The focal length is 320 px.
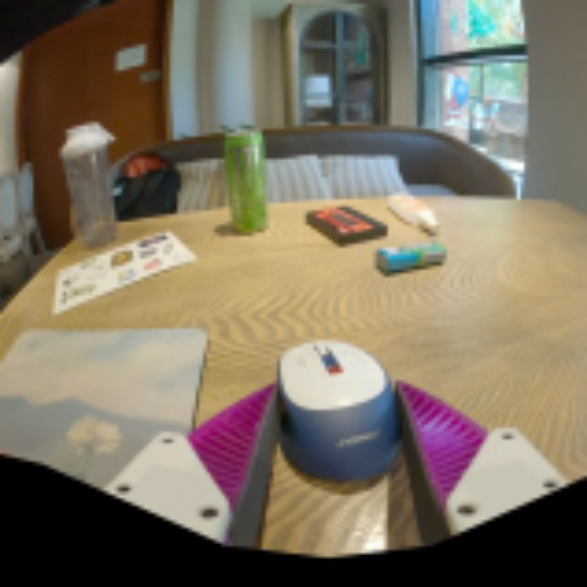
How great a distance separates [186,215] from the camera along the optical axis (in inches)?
23.63

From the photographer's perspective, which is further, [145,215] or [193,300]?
[145,215]

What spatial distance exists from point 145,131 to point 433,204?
119.76 inches

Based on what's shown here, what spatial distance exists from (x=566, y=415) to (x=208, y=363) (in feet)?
0.923

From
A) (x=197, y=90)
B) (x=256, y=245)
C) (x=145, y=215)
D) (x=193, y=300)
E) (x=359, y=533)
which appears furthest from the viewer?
(x=197, y=90)

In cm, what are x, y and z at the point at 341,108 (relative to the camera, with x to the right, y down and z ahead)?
(37.3, -153.9, 237.0)

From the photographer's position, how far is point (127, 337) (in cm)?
28.2

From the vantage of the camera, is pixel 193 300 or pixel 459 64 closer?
pixel 193 300

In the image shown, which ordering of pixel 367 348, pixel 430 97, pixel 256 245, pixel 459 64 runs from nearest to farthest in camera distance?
1. pixel 367 348
2. pixel 256 245
3. pixel 459 64
4. pixel 430 97

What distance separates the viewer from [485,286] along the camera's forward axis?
316 millimetres

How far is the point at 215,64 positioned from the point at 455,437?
3039 mm

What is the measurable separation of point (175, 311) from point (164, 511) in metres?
0.271

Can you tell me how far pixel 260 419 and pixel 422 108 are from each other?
2655 mm

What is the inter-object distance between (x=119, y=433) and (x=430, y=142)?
1672mm

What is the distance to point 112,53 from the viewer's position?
6.924ft

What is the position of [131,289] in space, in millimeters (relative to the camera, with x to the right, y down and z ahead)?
(-203, -1, 366)

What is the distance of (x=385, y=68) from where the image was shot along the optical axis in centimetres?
229.7

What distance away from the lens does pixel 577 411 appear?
153mm

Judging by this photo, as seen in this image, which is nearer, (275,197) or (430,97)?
(275,197)

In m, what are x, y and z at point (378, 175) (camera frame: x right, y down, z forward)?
(0.357, -0.504, 1.283)

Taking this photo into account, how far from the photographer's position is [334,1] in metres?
1.851

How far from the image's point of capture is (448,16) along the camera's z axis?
146.6cm

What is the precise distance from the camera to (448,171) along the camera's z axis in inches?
53.09
